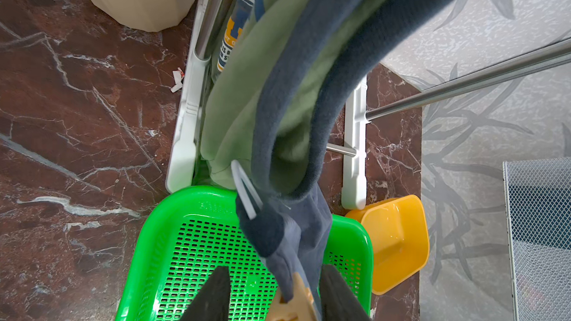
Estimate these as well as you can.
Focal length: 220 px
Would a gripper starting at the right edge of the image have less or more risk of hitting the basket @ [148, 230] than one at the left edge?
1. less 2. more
1.
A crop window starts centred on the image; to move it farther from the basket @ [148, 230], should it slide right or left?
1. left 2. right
2.
